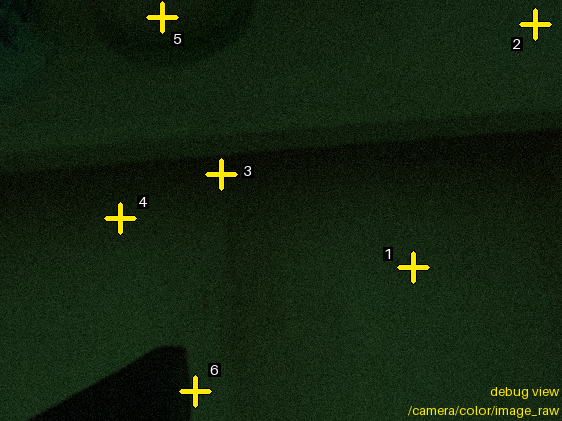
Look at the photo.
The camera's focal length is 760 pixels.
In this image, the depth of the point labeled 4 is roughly 330 millimeters.
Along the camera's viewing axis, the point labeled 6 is 281 millimeters out.
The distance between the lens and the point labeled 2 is 316 millimeters.
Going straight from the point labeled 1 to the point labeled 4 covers 126 millimeters.
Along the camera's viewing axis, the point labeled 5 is 296 millimeters out.
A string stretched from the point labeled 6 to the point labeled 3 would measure 102 millimeters.
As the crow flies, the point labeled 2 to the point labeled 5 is 152 millimeters.
